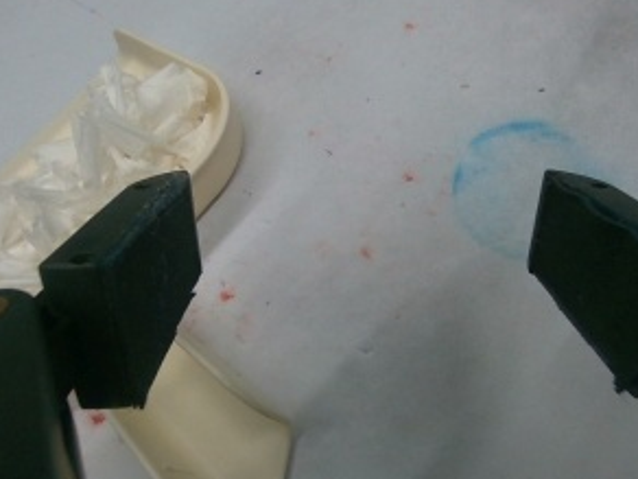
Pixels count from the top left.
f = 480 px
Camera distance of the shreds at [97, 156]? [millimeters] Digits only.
153

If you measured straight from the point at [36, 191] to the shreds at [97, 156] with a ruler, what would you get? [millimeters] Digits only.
21

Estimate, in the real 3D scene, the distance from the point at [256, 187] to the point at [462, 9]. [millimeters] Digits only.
107

